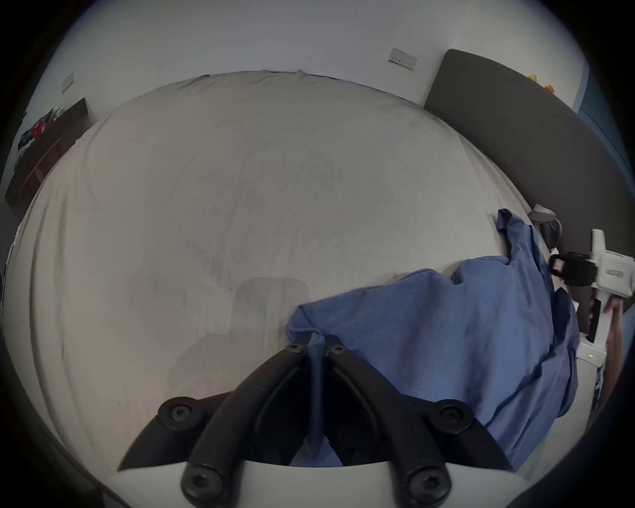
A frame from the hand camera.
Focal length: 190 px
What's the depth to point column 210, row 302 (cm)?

10.5

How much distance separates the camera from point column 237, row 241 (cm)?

13.1

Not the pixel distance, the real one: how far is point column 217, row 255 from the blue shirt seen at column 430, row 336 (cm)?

16.2

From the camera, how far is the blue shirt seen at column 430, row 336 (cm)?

10.9

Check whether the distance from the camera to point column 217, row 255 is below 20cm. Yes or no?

Yes.

